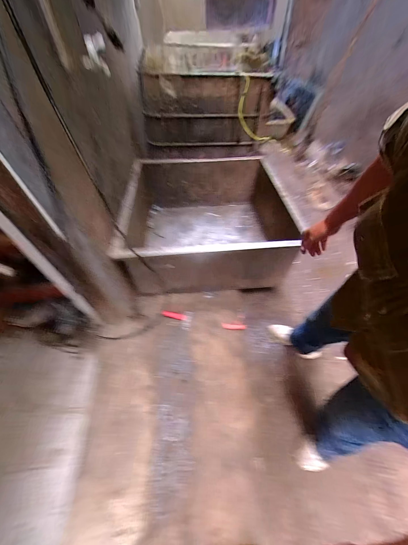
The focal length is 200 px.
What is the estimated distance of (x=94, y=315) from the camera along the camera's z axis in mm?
1132

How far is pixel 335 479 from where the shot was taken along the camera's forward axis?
2.719 feet

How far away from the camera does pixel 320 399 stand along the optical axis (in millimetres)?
976

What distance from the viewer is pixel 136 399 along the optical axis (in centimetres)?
98.4

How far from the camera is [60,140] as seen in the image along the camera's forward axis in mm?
700

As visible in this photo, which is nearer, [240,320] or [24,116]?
[24,116]

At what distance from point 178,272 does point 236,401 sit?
69.8cm

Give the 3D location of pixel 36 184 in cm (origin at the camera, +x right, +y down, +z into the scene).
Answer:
(-48.5, -25.3, 58.8)

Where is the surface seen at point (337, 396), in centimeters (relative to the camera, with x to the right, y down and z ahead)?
(44.9, 41.8, 68.5)

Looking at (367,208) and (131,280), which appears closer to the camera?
(367,208)

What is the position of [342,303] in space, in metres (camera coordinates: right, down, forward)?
(0.378, 0.086, 0.555)

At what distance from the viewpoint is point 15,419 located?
40.60 inches

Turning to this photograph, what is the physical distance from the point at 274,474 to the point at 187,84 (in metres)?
2.385

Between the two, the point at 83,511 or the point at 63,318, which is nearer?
the point at 83,511

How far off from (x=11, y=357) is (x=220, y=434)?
1.268 m

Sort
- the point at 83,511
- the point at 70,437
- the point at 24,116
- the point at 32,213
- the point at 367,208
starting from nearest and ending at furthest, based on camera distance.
1. the point at 367,208
2. the point at 24,116
3. the point at 32,213
4. the point at 83,511
5. the point at 70,437

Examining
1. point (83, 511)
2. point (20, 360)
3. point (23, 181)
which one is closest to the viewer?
point (23, 181)

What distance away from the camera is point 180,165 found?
1.583 meters

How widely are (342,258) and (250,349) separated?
40.16 inches

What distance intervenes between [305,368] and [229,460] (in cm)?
55.8

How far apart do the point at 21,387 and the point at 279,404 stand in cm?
136.6

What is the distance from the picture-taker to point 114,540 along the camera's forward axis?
0.711 meters

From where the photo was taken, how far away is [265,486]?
31.96 inches
